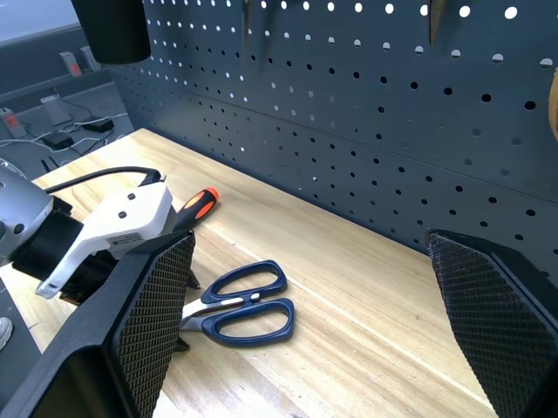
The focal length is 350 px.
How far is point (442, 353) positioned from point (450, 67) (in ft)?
0.741

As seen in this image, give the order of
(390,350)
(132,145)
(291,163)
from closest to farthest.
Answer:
1. (390,350)
2. (291,163)
3. (132,145)

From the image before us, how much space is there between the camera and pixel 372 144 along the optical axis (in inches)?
13.10

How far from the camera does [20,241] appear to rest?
8.99 inches

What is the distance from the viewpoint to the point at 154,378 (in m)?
0.072

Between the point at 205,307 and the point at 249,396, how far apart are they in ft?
0.289

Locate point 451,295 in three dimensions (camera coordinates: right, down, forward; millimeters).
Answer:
(47, 23, 91)

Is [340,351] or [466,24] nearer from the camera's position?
[466,24]

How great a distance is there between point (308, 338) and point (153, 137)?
486 millimetres

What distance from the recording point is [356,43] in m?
0.283

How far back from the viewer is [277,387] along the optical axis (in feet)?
0.908

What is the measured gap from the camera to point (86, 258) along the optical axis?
0.246 m

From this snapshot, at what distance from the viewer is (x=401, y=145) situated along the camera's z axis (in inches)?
12.29

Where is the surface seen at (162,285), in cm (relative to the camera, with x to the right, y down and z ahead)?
(-2.6, 1.8, 7.8)

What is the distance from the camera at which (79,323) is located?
62mm

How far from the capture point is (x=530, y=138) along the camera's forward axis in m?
0.238

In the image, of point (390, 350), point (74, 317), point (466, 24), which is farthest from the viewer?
point (390, 350)

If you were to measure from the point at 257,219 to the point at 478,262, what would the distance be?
36.2 centimetres

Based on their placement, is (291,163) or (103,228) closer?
(103,228)

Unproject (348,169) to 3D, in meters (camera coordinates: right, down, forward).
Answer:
(0.080, -0.042, 0.375)

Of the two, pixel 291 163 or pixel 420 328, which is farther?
pixel 291 163

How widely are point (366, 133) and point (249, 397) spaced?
0.834 feet

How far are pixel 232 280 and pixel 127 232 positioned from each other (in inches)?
6.12
